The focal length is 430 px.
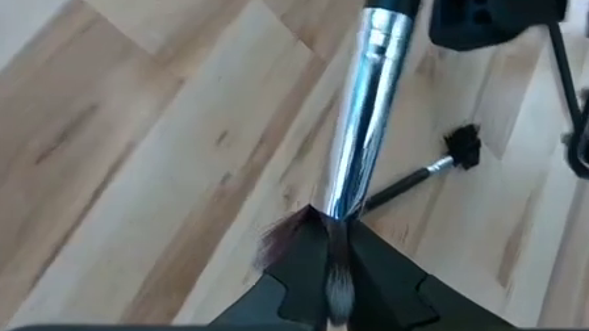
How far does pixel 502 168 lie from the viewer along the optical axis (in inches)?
10.31

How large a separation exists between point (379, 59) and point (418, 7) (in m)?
0.01

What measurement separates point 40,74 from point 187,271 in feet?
0.26

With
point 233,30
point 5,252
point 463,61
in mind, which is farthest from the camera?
point 463,61

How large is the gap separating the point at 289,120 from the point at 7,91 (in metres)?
0.10

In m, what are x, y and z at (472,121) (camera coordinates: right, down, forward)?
(0.104, -0.026, 0.247)

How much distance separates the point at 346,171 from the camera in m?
0.10

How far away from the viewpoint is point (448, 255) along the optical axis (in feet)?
0.76

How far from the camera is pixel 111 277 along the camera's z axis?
13.9cm

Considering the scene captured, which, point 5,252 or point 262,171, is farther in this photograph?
point 262,171

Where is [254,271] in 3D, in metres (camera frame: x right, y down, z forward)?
(-0.016, 0.042, 0.167)

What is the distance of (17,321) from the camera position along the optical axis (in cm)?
12.5

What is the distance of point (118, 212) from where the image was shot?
0.14 m

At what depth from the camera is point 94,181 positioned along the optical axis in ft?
0.45

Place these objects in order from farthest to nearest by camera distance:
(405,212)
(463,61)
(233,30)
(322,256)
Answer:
(463,61), (405,212), (233,30), (322,256)

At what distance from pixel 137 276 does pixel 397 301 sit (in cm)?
10.5

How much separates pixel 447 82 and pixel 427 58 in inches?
0.76

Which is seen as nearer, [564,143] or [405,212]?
[405,212]

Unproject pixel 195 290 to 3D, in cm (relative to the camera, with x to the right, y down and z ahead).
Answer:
(-3.6, 4.5, 15.4)

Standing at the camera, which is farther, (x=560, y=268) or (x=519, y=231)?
(x=560, y=268)

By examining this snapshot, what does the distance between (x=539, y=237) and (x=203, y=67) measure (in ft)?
0.81

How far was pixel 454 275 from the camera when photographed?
233 mm

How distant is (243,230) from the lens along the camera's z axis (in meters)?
0.17
